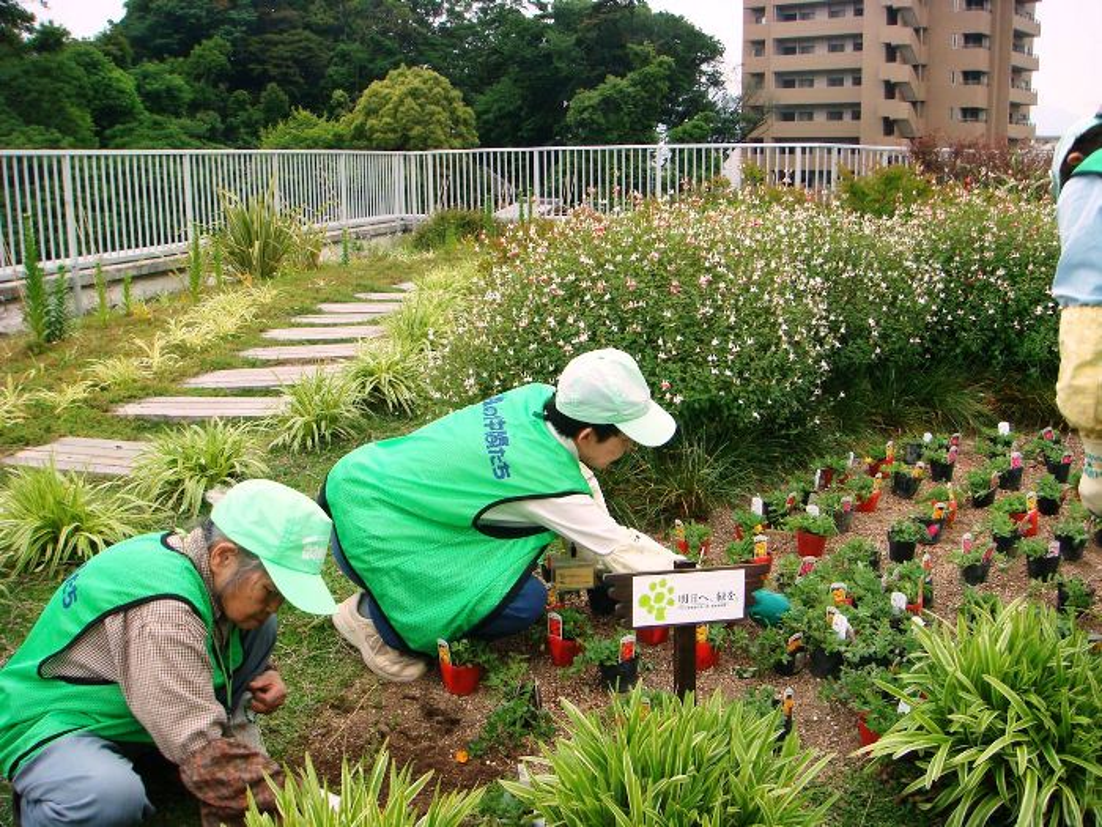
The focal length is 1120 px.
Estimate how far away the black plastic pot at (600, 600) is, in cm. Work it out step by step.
Edges: (602, 582), (602, 617)
Real size ~ 12.4 cm
Size in the image = 617 - 582 = 35 px
Depth = focal length * real size / size in the image = 1120 * 12.4 / 35 = 396.8 cm
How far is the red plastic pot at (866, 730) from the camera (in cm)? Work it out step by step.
Edges: (863, 712), (863, 747)
Real size ~ 10.0 cm
Size in the image = 747 - 712 = 35 px
Depth = focal length * real size / size in the image = 1120 * 10.0 / 35 = 320.0 cm
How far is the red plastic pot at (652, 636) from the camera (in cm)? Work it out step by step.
Edges: (636, 637), (668, 636)
Real size ~ 11.2 cm
Size in the image = sqrt((668 - 636)**2 + (637 - 636)**2) = 32 px
Depth = focal length * real size / size in the image = 1120 * 11.2 / 32 = 392.0 cm
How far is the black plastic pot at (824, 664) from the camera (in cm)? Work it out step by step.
Edges: (808, 662), (843, 662)
Real size ~ 11.0 cm
Size in the image = 843 - 808 = 35 px
Depth = focal length * real size / size in the image = 1120 * 11.0 / 35 = 352.0 cm
